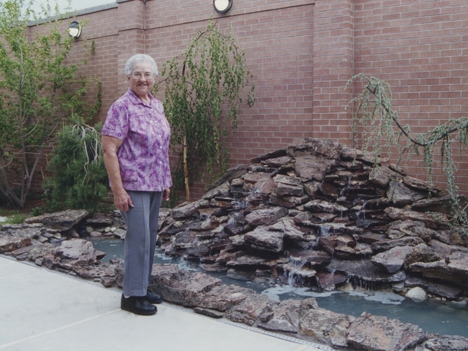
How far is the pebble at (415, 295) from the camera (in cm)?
459.4
